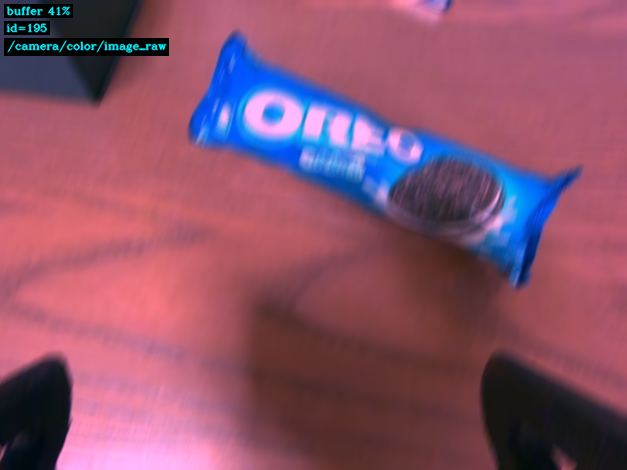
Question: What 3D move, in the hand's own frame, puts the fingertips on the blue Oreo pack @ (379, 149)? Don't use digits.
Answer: Right: five centimetres, up: three centimetres, forward: twelve centimetres

